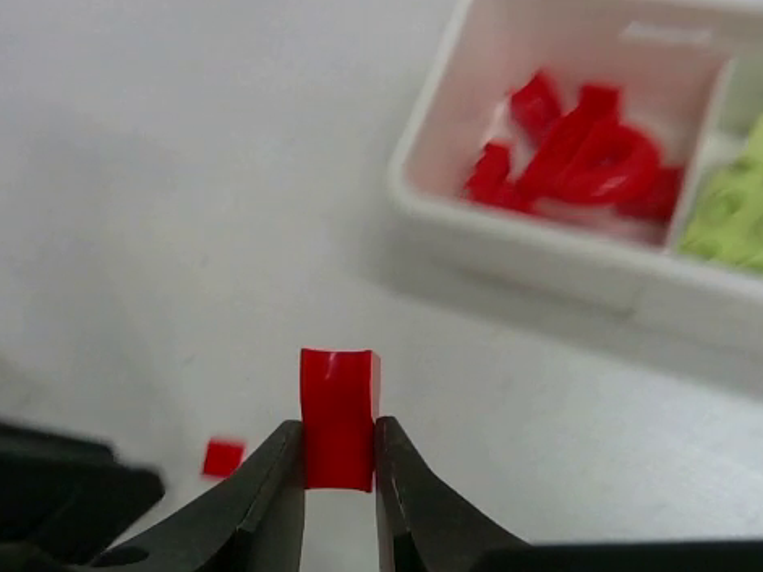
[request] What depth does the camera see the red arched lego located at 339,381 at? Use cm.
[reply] Depth: 14.8cm.
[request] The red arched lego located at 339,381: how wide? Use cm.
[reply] Around 1.6cm across.
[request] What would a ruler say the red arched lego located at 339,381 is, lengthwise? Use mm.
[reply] close to 31mm
